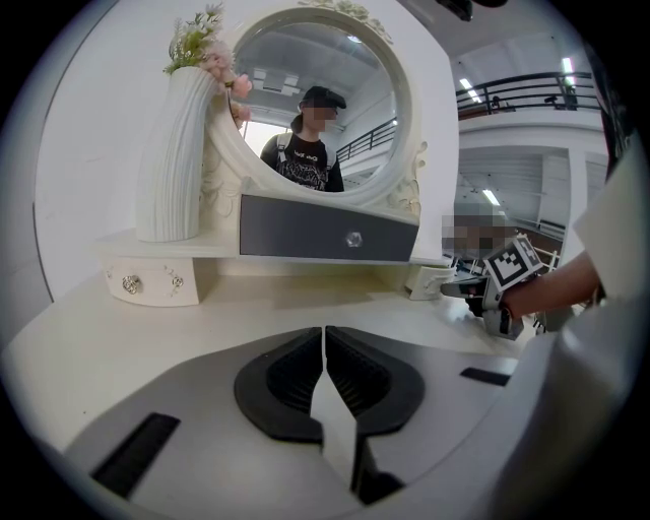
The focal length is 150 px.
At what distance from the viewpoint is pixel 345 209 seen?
0.160 m

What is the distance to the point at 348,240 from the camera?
0.170 metres

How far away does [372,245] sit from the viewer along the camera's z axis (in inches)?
7.34

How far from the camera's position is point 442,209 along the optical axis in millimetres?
498

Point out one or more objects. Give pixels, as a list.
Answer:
- mezzanine railing [508,90]

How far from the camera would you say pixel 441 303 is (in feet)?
0.983

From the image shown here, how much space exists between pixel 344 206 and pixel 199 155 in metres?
0.207

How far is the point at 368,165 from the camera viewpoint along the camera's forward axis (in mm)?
3046

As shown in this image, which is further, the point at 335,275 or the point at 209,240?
the point at 335,275

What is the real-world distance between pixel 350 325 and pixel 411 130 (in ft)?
1.621

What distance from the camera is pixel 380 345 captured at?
7.7cm

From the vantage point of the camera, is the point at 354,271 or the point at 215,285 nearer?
the point at 215,285

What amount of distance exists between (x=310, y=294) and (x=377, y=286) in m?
0.165

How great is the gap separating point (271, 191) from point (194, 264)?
0.471 ft

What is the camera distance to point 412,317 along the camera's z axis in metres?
0.238

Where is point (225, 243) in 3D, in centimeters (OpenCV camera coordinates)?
(-12.3, -1.7, 17.3)

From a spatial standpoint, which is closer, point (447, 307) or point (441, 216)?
point (447, 307)

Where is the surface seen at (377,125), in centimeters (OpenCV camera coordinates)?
(115.3, -287.1, 263.0)
